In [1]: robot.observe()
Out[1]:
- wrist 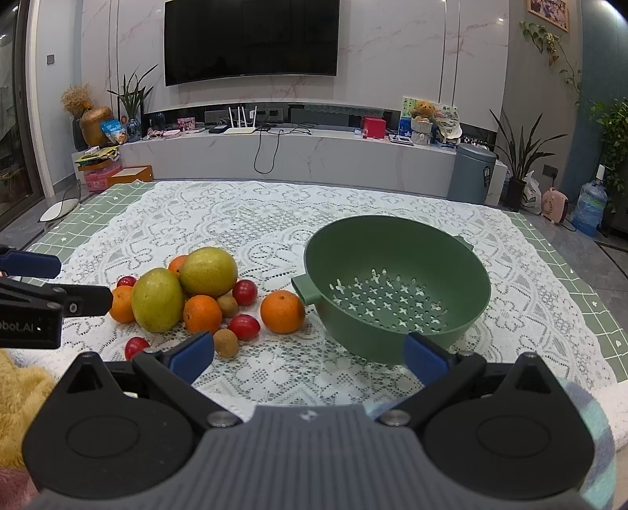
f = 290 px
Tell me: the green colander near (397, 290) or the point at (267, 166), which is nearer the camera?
The green colander near (397, 290).
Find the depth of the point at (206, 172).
1.88 metres.
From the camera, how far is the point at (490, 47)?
1.32 metres.
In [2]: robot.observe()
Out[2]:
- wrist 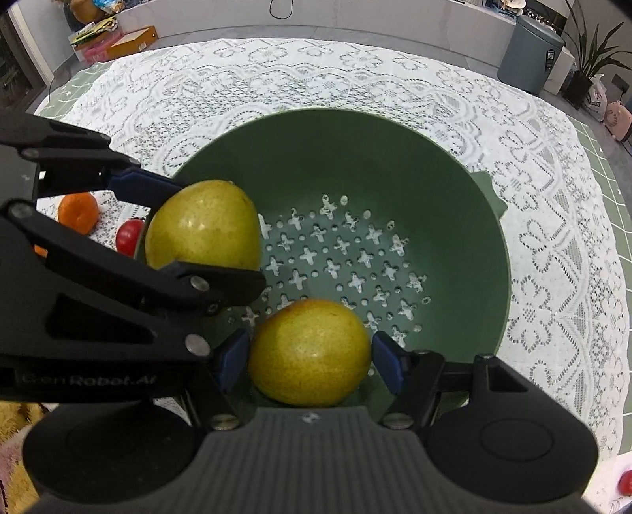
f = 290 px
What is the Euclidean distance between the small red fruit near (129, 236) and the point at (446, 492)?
0.26 metres.
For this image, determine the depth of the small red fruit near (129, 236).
0.21 metres.
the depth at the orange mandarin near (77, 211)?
0.22 metres.
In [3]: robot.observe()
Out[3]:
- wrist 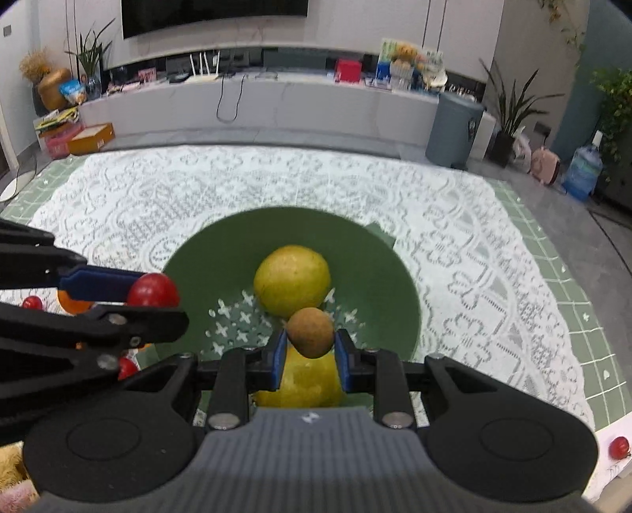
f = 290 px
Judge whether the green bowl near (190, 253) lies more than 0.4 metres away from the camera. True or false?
False.
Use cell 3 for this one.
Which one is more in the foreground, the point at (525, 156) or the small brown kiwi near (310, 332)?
The small brown kiwi near (310, 332).
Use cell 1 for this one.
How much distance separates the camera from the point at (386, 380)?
0.27 metres.
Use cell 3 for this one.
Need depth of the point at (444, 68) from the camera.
1.44 metres.
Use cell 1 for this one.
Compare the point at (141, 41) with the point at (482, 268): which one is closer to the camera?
The point at (482, 268).
